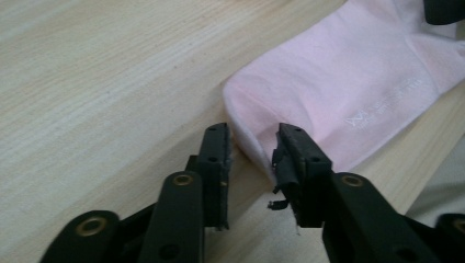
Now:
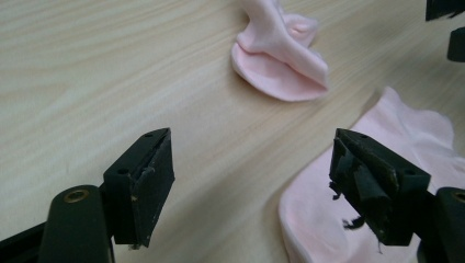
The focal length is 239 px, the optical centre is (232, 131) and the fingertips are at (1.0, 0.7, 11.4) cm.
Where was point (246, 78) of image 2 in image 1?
out of view
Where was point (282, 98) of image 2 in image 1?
out of view
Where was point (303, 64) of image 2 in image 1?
out of view
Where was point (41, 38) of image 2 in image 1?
out of view
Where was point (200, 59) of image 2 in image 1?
out of view
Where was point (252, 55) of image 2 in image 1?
out of view
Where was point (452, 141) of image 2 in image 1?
[455, 31]
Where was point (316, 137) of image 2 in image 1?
[288, 30]
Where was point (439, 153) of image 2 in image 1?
[440, 39]
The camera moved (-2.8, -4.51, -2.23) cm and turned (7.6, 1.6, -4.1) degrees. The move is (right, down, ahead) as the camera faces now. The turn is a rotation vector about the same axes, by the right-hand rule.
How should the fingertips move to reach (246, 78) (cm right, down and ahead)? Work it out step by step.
Match in image 1: out of view, so can't triangulate
Depth: about 16.6 cm
Right of the camera = (x - centre x) * depth / focal length = (246 - 232) * 16.6 / 239 = 1.0 cm
Down from the camera = (y - centre y) * depth / focal length = (78 - 131) * 16.6 / 239 = -3.7 cm
Offset = (right, down, depth) - fingertips = (1.0, -3.7, 16.6) - (1.0, 0.7, 11.4) = (0.0, -4.4, 5.2) cm
Between the fingers? no
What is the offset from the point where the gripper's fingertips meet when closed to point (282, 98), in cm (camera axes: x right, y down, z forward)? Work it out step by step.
Match in image 1: out of view, so can't triangulate
Depth: about 16.8 cm
Right of the camera = (x - centre x) * depth / focal length = (282 - 232) * 16.8 / 239 = 3.5 cm
Down from the camera = (y - centre y) * depth / focal length = (98 - 131) * 16.8 / 239 = -2.3 cm
Offset = (right, down, depth) - fingertips = (3.5, -2.3, 16.8) - (1.0, 0.7, 11.4) = (2.5, -3.0, 5.4) cm
Between the fingers? no
